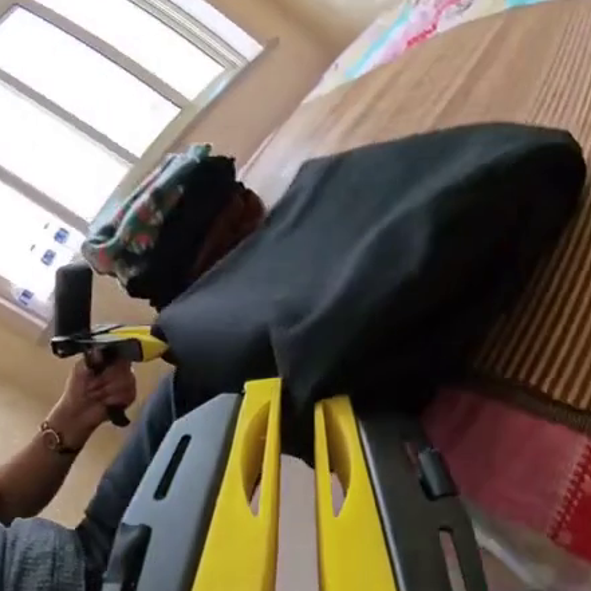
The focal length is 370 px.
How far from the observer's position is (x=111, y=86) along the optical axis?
1718 mm

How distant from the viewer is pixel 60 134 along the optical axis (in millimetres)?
1630

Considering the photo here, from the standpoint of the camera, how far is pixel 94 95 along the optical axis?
5.527ft

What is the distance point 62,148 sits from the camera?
64.45 inches
